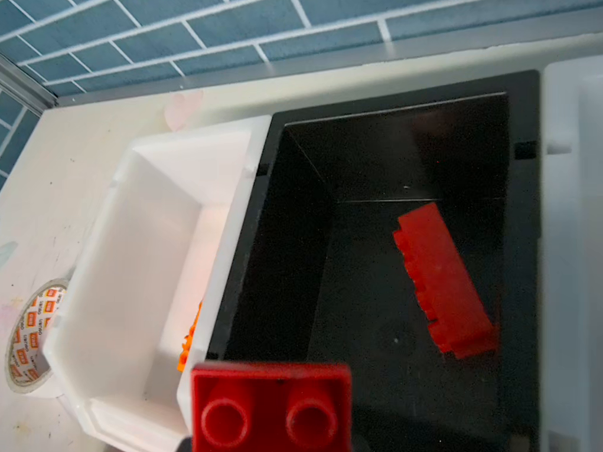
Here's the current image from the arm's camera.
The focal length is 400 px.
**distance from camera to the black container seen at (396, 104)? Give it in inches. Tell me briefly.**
Around 7.3 in.

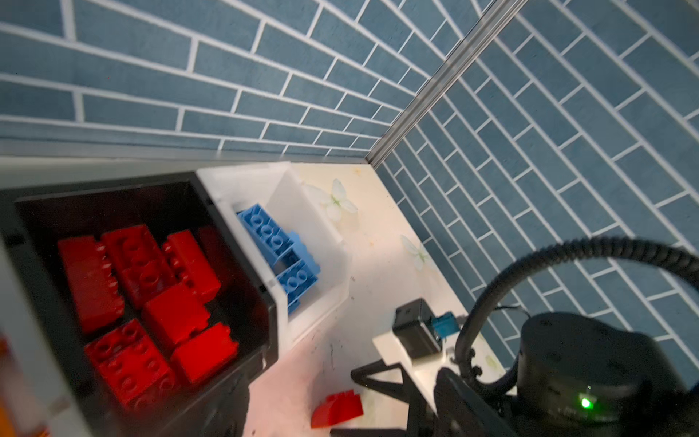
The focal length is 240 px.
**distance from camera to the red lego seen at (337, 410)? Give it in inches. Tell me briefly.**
Around 9.7 in.

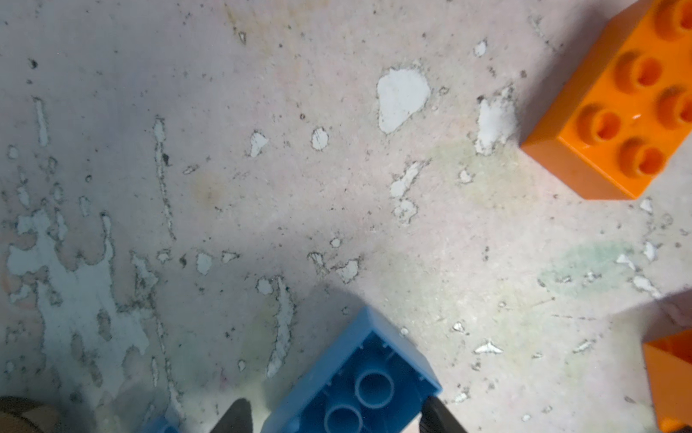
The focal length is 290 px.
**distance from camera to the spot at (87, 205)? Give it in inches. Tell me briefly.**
Around 4.2 in.

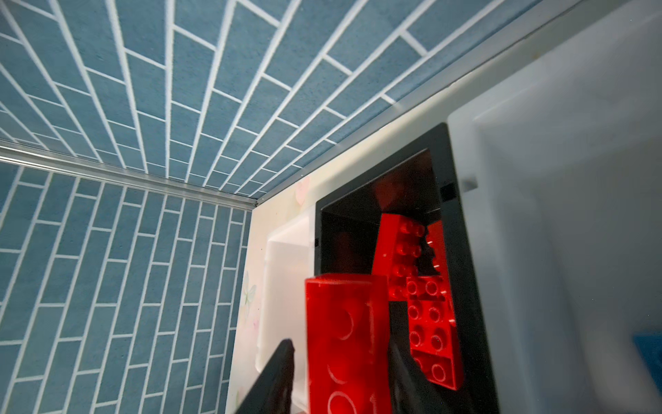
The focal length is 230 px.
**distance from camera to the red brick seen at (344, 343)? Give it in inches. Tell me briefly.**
Around 3.3 in.

